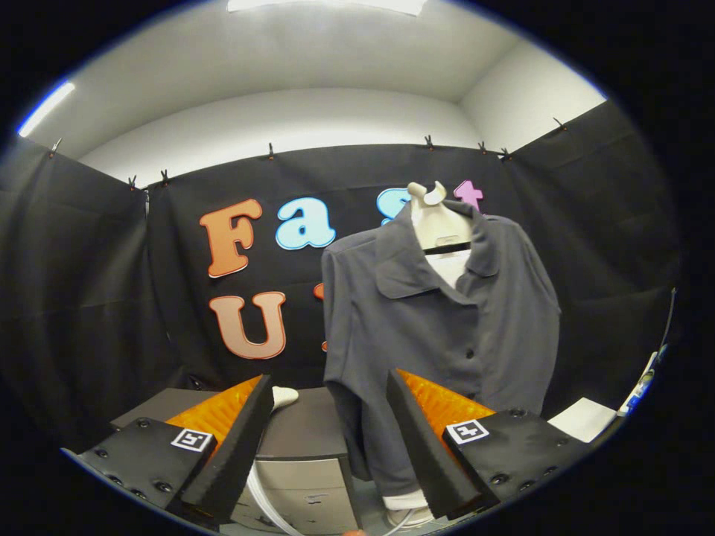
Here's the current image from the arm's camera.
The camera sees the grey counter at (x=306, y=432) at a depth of fifteen inches.
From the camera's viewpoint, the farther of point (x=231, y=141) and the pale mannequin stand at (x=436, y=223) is point (x=231, y=141).
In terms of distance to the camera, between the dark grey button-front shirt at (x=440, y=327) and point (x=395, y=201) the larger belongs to point (x=395, y=201).
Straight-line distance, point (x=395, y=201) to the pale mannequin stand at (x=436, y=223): twenty-six inches.
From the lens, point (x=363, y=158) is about forty-one inches away.
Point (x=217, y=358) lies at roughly thirty-six inches from the camera.
